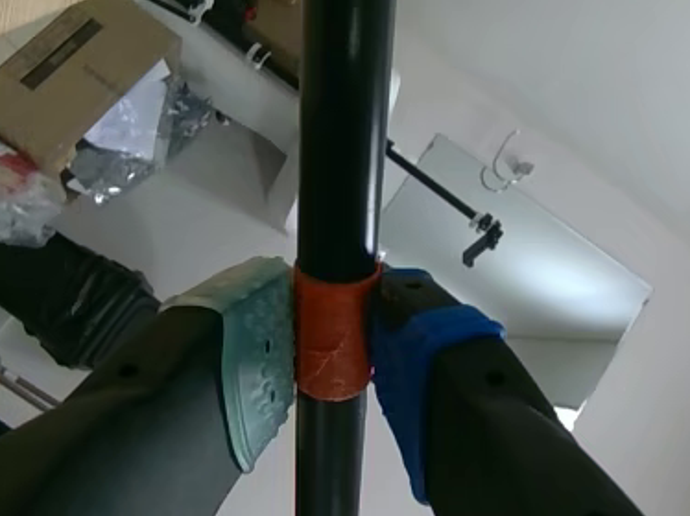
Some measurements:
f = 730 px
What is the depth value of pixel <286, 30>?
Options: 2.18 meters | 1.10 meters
2.18 meters
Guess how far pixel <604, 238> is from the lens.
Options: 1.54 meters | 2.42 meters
2.42 meters
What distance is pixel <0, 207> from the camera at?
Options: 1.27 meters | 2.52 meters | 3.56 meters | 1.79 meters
1.79 meters
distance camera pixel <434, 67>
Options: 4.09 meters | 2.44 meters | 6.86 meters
2.44 meters
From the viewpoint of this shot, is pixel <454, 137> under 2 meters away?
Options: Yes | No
No
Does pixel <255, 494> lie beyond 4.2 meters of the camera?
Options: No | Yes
No
